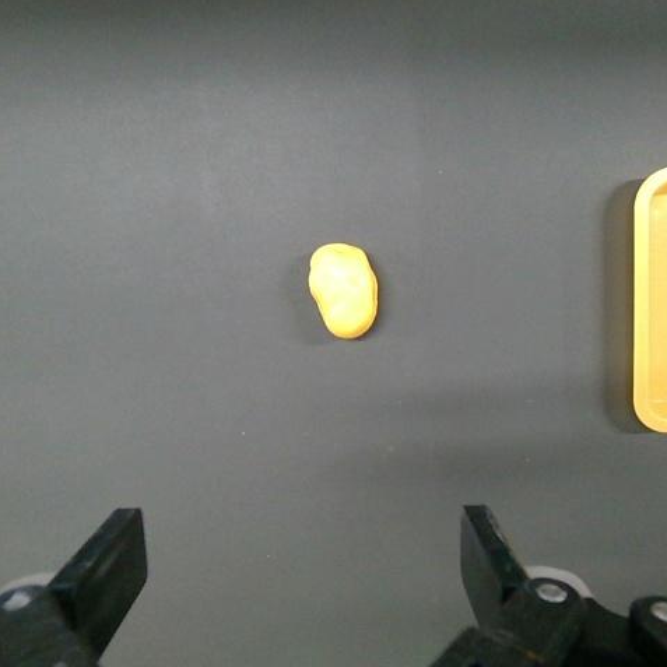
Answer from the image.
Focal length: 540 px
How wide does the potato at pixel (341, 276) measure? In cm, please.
6.4cm

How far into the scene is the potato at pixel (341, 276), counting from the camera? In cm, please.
51.3cm

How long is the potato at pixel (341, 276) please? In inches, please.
3.6in

